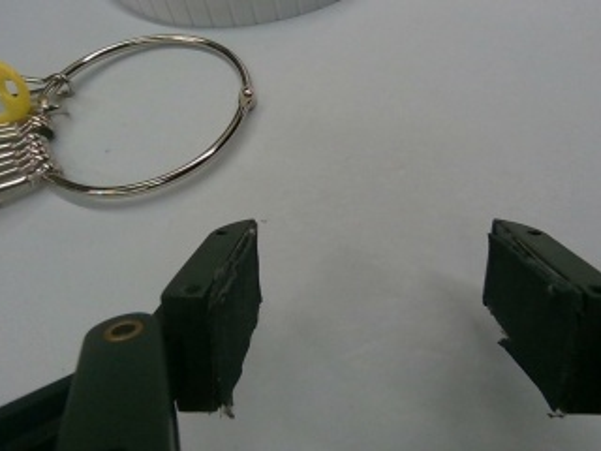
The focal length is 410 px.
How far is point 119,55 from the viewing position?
19.3cm

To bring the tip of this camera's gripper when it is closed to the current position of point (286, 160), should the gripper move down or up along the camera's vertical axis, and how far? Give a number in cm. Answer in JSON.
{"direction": "up", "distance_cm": 3.0}

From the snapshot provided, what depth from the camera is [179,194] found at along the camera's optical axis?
5.82 inches

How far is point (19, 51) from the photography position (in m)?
0.204

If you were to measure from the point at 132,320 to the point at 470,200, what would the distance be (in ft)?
0.351

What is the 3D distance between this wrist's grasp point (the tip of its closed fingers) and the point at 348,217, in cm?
2.5

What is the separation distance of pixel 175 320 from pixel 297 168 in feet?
0.292

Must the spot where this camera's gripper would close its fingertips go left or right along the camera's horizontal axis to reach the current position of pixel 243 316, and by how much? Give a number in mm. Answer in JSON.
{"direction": "left", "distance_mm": 31}

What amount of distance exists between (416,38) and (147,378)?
0.562 ft

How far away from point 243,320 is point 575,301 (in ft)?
0.199

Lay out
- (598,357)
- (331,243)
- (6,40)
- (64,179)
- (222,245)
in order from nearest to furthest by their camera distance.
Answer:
(598,357) < (222,245) < (331,243) < (64,179) < (6,40)

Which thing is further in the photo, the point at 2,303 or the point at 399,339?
the point at 2,303

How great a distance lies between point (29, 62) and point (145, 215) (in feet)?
0.374

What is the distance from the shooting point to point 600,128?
0.454 ft

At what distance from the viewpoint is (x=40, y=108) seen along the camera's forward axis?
16.9 cm

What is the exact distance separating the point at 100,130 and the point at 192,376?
13.3 centimetres

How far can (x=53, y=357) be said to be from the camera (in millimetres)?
124

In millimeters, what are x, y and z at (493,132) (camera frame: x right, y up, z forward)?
(71, 34, 144)

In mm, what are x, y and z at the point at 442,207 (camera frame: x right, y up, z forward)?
(47, 6, 131)

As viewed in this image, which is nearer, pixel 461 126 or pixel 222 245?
pixel 222 245

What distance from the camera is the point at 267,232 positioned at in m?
0.135

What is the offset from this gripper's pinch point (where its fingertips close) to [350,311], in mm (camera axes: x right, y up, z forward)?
(-4, -18, 7)

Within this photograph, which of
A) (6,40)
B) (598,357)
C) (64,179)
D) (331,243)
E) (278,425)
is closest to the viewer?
(598,357)

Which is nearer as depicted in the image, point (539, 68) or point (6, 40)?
point (539, 68)

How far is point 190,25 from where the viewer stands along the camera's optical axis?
197 millimetres

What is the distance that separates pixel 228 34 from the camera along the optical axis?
0.191 metres

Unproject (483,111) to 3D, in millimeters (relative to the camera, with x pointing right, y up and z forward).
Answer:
(70, 43, 149)
